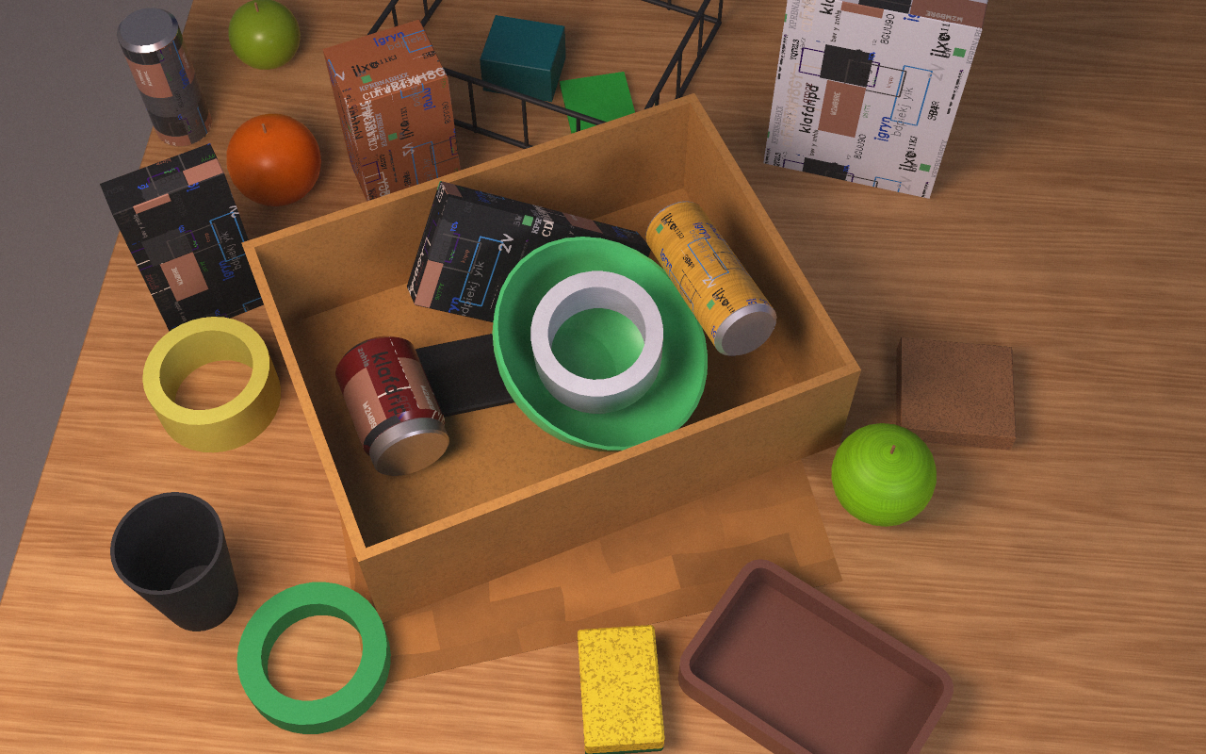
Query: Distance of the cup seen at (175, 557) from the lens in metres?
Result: 1.119 meters
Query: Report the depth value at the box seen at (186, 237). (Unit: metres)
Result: 1.153 meters
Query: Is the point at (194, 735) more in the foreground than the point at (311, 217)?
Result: yes
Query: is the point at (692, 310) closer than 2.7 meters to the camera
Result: yes
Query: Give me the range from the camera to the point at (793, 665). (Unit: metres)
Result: 1.097 meters
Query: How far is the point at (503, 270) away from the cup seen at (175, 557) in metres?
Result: 0.340 meters
